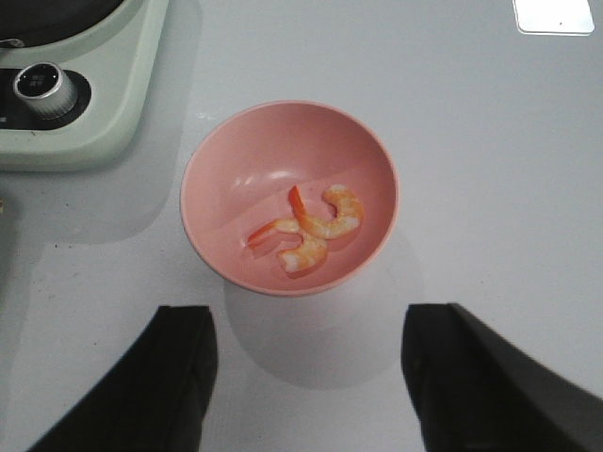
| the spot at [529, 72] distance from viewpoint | 39 cm |
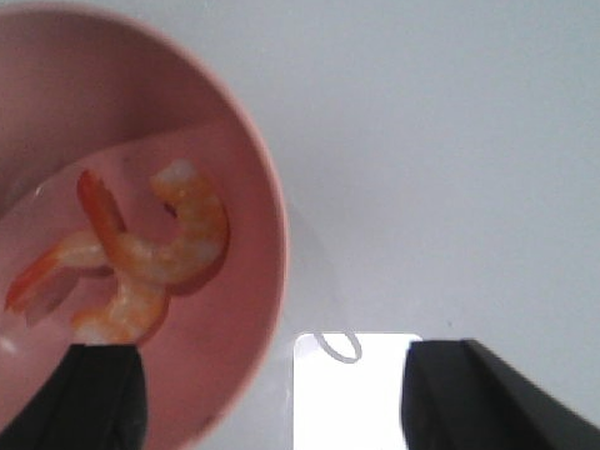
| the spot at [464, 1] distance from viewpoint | 24 cm |
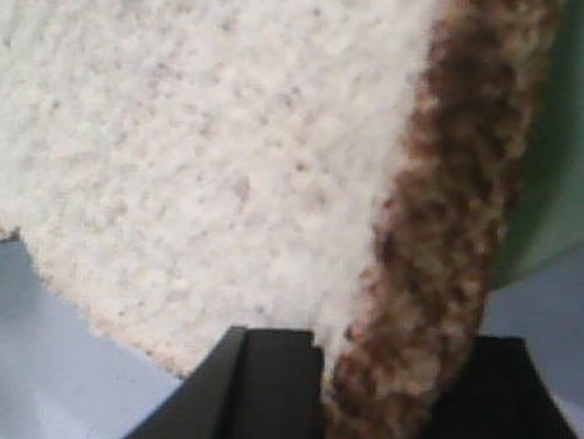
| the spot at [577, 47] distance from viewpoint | 10 cm |
